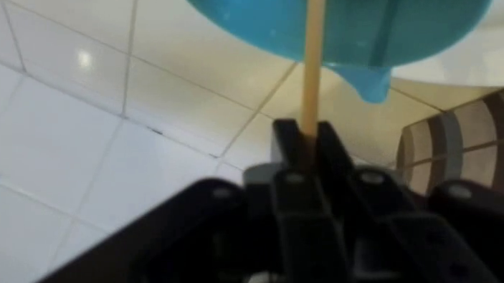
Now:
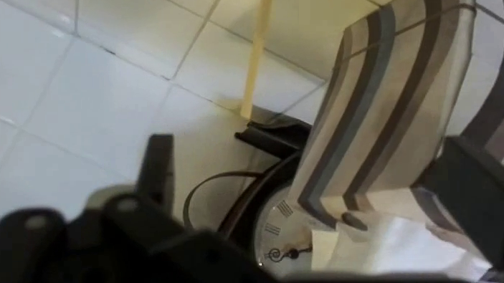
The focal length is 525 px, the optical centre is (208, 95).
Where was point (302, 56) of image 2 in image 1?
[357, 147]
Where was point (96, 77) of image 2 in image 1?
[144, 158]
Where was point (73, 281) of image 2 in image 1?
on the gripper
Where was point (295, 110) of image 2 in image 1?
hidden
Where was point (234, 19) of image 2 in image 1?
[286, 113]
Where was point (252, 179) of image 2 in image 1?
hidden
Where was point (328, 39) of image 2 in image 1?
[385, 135]
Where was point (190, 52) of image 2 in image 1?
[239, 137]
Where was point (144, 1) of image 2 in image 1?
[193, 93]
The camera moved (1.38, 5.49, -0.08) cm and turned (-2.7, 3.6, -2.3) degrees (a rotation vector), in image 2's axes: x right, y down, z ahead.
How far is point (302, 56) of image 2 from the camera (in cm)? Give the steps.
Same point in image 1: (357, 147)
Lens distortion: small
With the camera's turn undone = (357, 147) rotated by (2.7, -3.6, 2.3) degrees = (320, 127)
Shift in y = 127 - 56 = 71 px
Pixels from centre = 127 - 95 = 32 px
Depth = (focal length * move down - pixels from centre * move ahead) / shift = (525 * 5.49 - 32 * (-0.08)) / 71 = (2882.25 - (-2.56)) / 71 = 2884.81 / 71 = 40.6 cm
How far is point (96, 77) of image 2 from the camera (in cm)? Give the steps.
Same point in image 1: (144, 158)
Lens distortion: small
With the camera's turn undone = (144, 158) rotated by (2.7, -3.6, 2.3) degrees = (109, 130)
Shift in y = 130 - 77 = 53 px
Pixels from centre = 130 - 95 = 35 px
Depth = (focal length * move down - pixels from centre * move ahead) / shift = (525 * 5.49 - 35 * (-0.08)) / 53 = (2882.25 - (-2.8)) / 53 = 2885.05 / 53 = 54.4 cm
